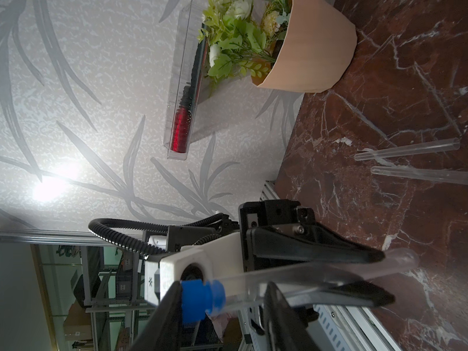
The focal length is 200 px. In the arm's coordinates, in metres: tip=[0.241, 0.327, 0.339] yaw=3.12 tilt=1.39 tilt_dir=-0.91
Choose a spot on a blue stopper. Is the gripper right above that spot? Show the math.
Blue stopper: pixel (202, 296)
Spot straight below the gripper: (246, 289)
Offset right in the image ≈ 0.006 m, ignoring height (the point only appears left of the landing spot because of the viewpoint)
Offset up in the image ≈ -0.003 m
Image right, in the arm's axes = (cos(yaw), sin(yaw)) = (cos(3.12), sin(3.12)) = (-1.000, 0.022)
Image up, in the arm's axes = (-sin(yaw), cos(yaw)) = (-0.022, -1.000)
Move = offset right × image right + offset up × image up = 0.006 × (-1.000, 0.022) + (-0.003) × (-0.022, -1.000) = (-0.006, 0.003) m
Goal = tip + move = (0.241, 0.327) + (-0.006, 0.003) = (0.235, 0.330) m
Distance to move = √((-0.006)² + 0.003²) = 0.007 m
Lined up (within 0.02 m)? 0.007 < 0.02, so yes
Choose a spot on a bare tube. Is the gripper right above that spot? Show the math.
Bare tube: pixel (450, 144)
Spot straight below the gripper: (246, 289)
Offset right in the image ≈ -0.029 m, ignoring height (the point only appears right of the landing spot because of the viewpoint)
Offset up in the image ≈ 0.154 m
Image right, in the arm's axes = (cos(yaw), sin(yaw)) = (cos(3.12), sin(3.12)) = (-1.000, 0.022)
Image up, in the arm's axes = (-sin(yaw), cos(yaw)) = (-0.022, -1.000)
Move = offset right × image right + offset up × image up = -0.029 × (-1.000, 0.022) + 0.154 × (-0.022, -1.000) = (0.026, -0.155) m
Goal = tip + move = (0.241, 0.327) + (0.026, -0.155) = (0.267, 0.172) m
Distance to move = √(0.026² + (-0.155)²) = 0.157 m
Lined up (within 0.02 m)? 0.157 ≥ 0.02, so no
